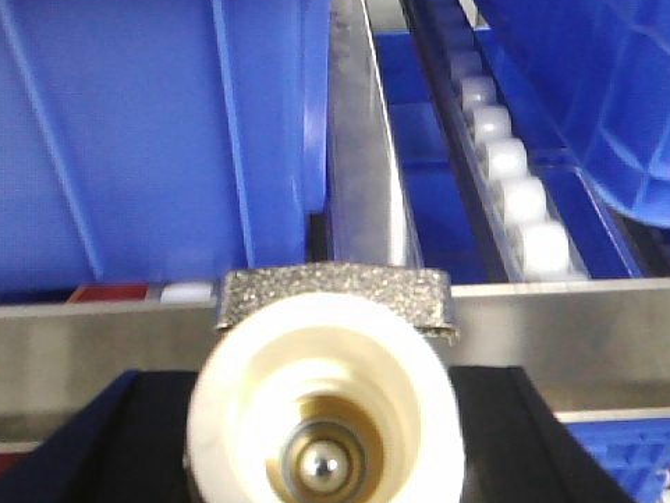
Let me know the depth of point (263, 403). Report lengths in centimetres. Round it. 9
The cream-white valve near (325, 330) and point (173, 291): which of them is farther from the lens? point (173, 291)
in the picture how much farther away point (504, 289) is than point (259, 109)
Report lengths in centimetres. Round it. 5
